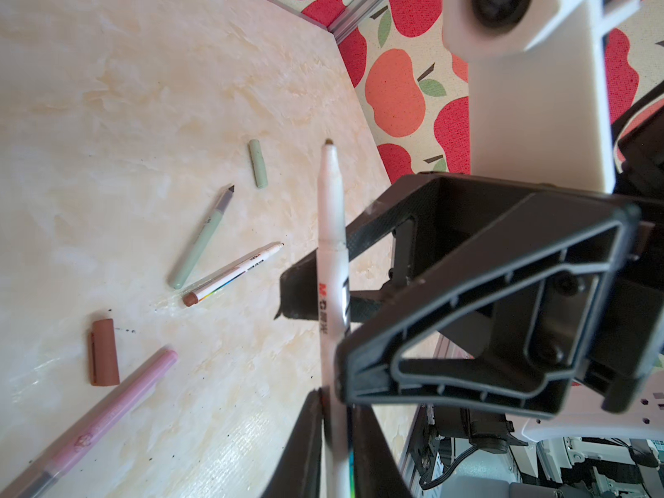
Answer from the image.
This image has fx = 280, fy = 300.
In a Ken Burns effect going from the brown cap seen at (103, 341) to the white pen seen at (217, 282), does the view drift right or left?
Right
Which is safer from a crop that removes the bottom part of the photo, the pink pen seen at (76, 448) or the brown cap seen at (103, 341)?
The brown cap
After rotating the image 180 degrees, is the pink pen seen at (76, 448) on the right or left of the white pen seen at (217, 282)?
Right
